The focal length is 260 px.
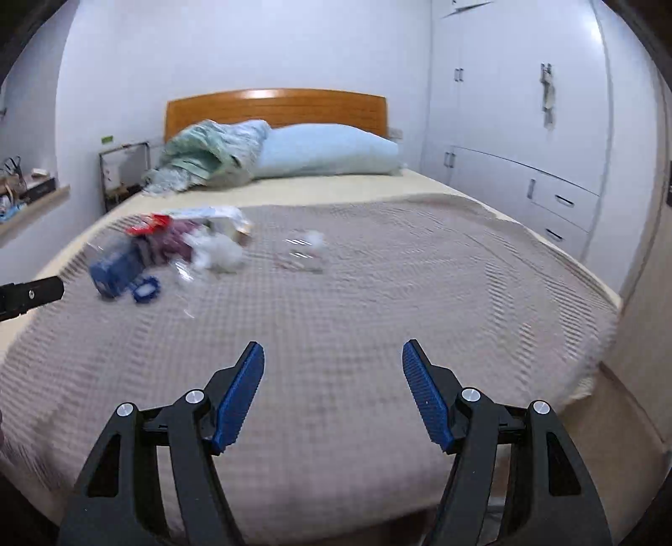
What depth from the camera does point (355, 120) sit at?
5.696 feet

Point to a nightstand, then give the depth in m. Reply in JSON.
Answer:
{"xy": [124, 172], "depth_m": 1.257}

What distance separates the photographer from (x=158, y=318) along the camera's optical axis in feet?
0.97

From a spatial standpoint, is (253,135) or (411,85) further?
(411,85)

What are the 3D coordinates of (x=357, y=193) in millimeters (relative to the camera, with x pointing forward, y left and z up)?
(969, -88, 333)

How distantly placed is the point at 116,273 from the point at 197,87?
1.83 m

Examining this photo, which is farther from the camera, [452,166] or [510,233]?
[452,166]

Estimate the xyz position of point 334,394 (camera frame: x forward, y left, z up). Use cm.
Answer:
(23.7, 0.1, -11.3)

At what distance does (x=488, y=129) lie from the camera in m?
1.30

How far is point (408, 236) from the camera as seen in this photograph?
0.62 meters

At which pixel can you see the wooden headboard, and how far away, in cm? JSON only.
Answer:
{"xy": [273, 105], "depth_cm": 152.3}

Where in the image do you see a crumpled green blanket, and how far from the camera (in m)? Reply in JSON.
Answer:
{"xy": [206, 160], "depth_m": 0.931}

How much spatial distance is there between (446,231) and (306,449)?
2.124 ft

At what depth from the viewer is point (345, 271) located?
1.467ft

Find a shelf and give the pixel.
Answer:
[30,206]

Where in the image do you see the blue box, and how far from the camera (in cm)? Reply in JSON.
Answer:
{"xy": [116, 269], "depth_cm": 31.5}

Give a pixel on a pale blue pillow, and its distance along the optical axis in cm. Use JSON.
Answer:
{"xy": [328, 156], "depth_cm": 122.4}

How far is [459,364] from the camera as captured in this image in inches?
10.73

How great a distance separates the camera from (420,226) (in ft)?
2.25

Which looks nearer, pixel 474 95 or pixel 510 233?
pixel 510 233

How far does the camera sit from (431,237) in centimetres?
61.7

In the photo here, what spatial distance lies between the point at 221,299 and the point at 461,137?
1990 millimetres

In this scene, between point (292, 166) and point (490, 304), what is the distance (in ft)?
3.66
